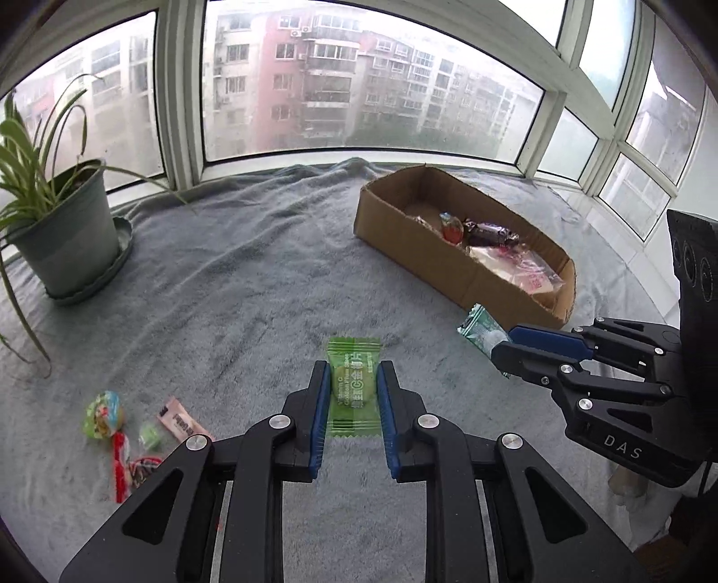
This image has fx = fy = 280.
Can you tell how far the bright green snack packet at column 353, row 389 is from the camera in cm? 11.7
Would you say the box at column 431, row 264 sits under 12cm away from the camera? no
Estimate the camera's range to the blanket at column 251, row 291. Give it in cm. 24.3
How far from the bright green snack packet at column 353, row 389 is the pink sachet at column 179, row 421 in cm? 13.7
